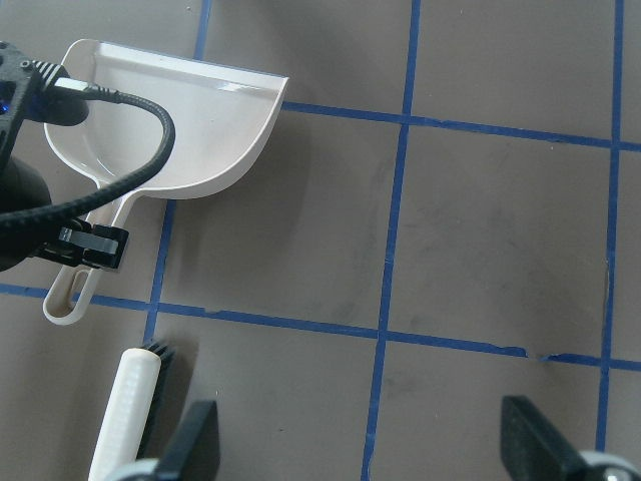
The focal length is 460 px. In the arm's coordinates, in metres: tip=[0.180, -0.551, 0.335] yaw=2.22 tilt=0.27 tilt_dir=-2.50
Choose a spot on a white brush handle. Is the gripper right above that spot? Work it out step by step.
White brush handle: at (136, 376)
Spot straight below the gripper: (336, 351)
Offset right in the picture ≈ -0.187 m
Offset up in the picture ≈ -0.015 m
Picture right, in the arm's axes = (cos(yaw), sin(yaw)) = (cos(2.22), sin(2.22)) = (-0.605, 0.797)
Picture up, in the arm's axes = (-sin(yaw), cos(yaw)) = (-0.797, -0.605)
Move = offset right * picture right + offset up * picture up = -0.187 * (-0.605, 0.797) + (-0.015) * (-0.797, -0.605) = (0.125, -0.140) m
Target = tip + move = (0.180, -0.551) + (0.125, -0.140) = (0.305, -0.691) m
Length of the move = sqrt(0.125^2 + (-0.140)^2) = 0.188 m
Lined up (within 0.02 m)? 0.188 >= 0.02, so no
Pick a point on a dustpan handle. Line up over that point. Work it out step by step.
Dustpan handle: at (61, 310)
Spot straight below the gripper: (336, 351)
Offset right in the picture ≈ -0.234 m
Offset up in the picture ≈ 0.046 m
Picture right, in the arm's axes = (cos(yaw), sin(yaw)) = (cos(2.22), sin(2.22)) = (-0.605, 0.797)
Picture up, in the arm's axes = (-sin(yaw), cos(yaw)) = (-0.797, -0.605)
Move = offset right * picture right + offset up * picture up = -0.234 * (-0.605, 0.797) + 0.046 * (-0.797, -0.605) = (0.105, -0.214) m
Target = tip + move = (0.180, -0.551) + (0.105, -0.214) = (0.285, -0.765) m
Length of the move = sqrt(0.105^2 + (-0.214)^2) = 0.238 m
Lined up already (within 0.02 m)? 0.238 >= 0.02, so no
